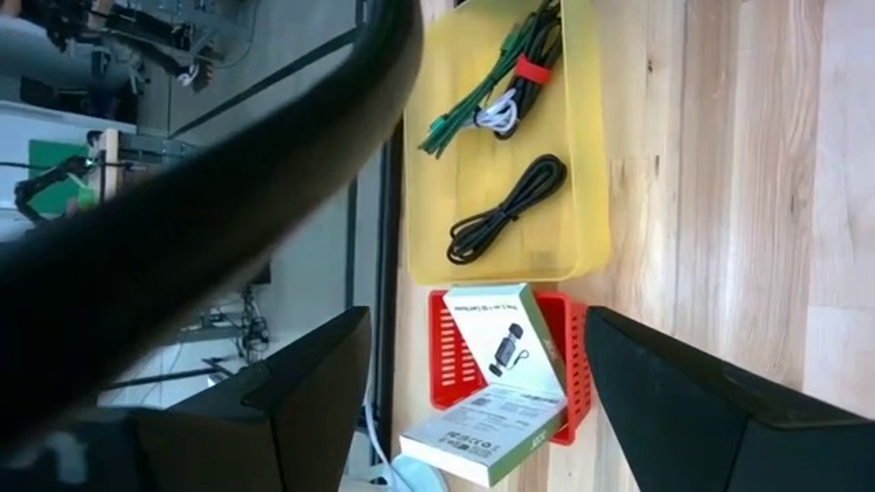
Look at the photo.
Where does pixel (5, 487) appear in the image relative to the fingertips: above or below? In the image, pixel (5, 487) is below the fingertips.
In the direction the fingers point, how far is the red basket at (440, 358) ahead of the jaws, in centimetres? 27.4cm more.
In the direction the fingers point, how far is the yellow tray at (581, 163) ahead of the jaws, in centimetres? 23.4cm more.
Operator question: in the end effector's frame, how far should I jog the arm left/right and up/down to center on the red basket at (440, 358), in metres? Go 0.011m left and 0.192m down.
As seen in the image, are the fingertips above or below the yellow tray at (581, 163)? The fingertips appear below the yellow tray at (581, 163) in the image.
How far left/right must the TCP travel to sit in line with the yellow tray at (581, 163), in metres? That's 0.094m right.
